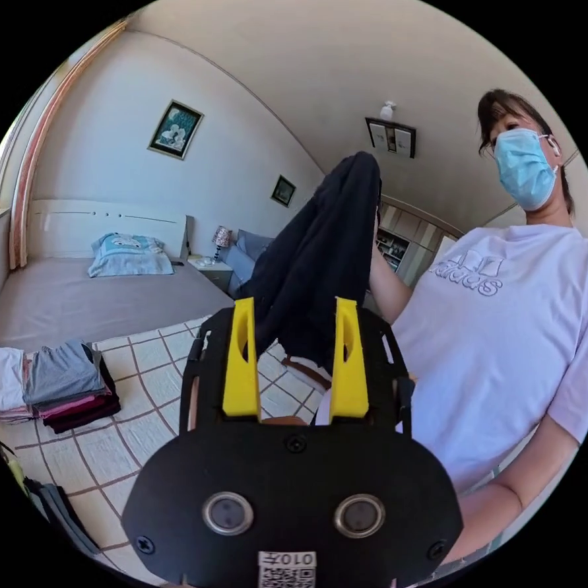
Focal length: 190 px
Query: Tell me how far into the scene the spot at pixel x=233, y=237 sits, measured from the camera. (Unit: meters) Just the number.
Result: 2.846
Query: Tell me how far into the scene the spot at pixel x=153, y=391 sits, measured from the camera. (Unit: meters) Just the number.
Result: 0.538
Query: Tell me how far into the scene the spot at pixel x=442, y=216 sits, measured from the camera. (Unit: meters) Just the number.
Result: 3.179
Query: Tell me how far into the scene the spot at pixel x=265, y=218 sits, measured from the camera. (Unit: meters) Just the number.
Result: 3.290
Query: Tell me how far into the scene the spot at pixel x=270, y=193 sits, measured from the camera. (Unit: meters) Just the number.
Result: 3.078
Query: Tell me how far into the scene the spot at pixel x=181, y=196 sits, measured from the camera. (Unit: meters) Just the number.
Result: 1.859
